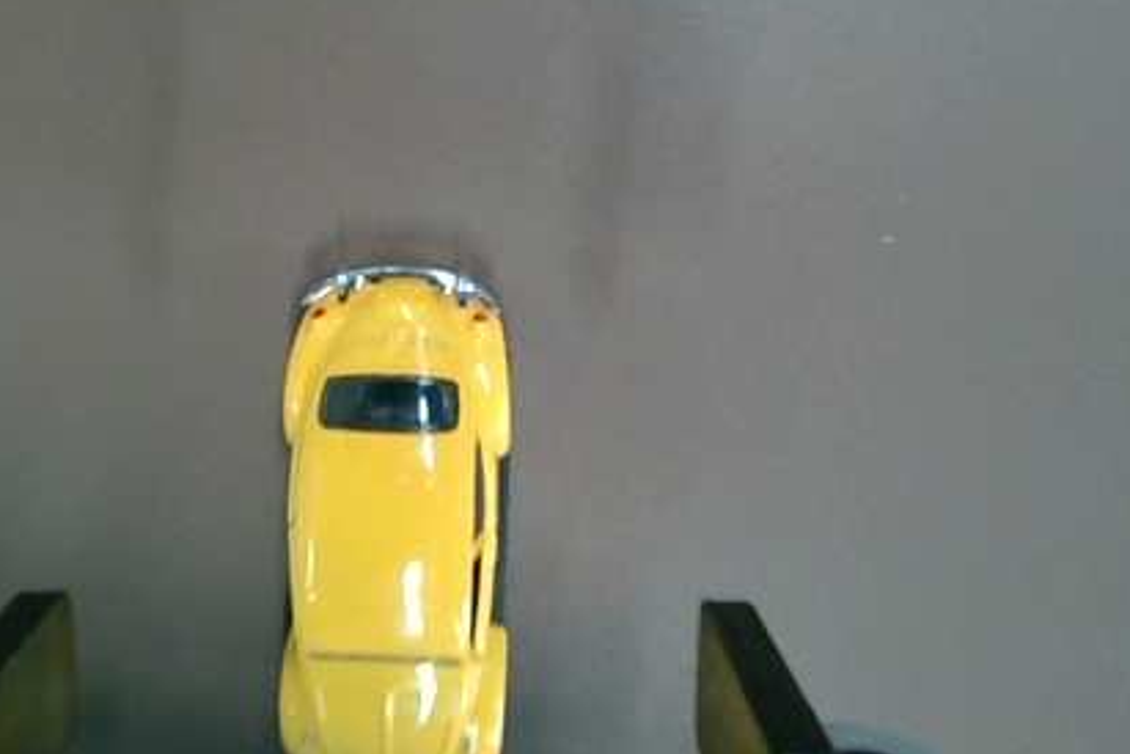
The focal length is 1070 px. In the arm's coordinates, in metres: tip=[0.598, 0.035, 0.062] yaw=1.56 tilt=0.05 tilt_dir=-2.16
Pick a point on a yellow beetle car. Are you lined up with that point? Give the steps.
Yellow beetle car: pixel (394, 394)
Going straight down, the gripper lands at: (412, 541)
Error right in the image ≈ -0.003 m
Error up in the image ≈ 0.027 m
Image right, in the arm's axes = (cos(yaw), sin(yaw)) = (cos(1.56), sin(1.56)) = (0.011, 1.000)
Image up, in the arm's axes = (-sin(yaw), cos(yaw)) = (-1.000, 0.011)
Move = error right × image right + error up × image up = -0.003 × (0.011, 1.000) + 0.027 × (-1.000, 0.011) = (-0.027, -0.003) m
Target = tip + move = (0.598, 0.035) + (-0.027, -0.003) = (0.571, 0.032) m
Distance to move = √((-0.027)² + (-0.003)²) = 0.027 m
Lined up (within 0.02 m)? 0.027 ≥ 0.02, so no
